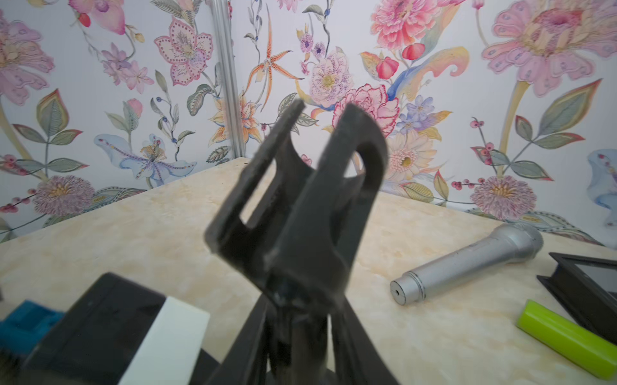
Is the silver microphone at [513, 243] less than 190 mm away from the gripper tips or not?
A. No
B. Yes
A. No
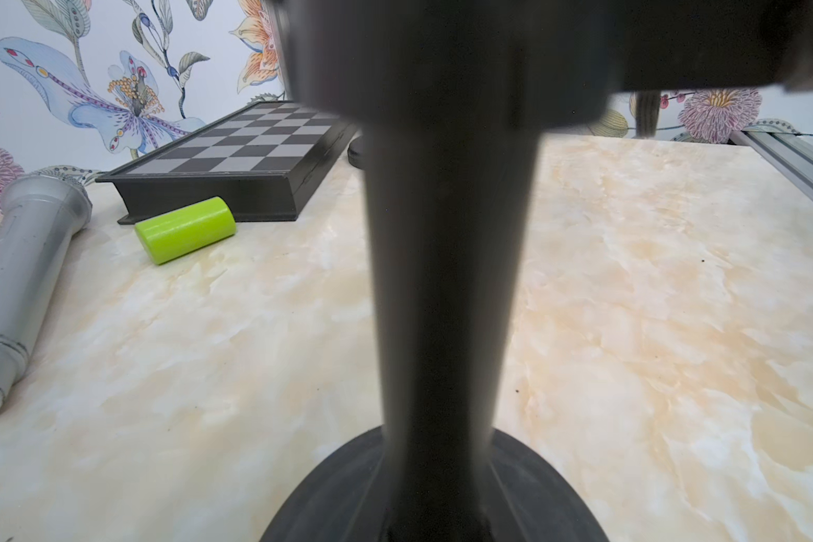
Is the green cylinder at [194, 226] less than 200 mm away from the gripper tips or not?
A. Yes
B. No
B. No
